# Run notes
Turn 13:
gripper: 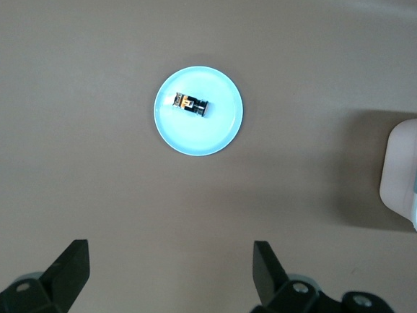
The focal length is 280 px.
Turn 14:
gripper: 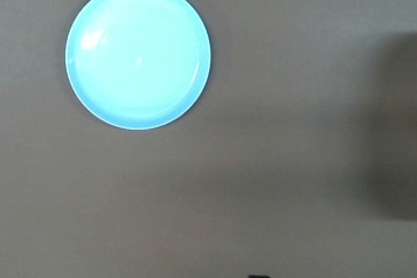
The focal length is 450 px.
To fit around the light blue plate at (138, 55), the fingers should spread 18.6 cm.
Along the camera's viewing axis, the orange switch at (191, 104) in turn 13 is 56.1 cm out.
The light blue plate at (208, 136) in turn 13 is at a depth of 60.2 cm.
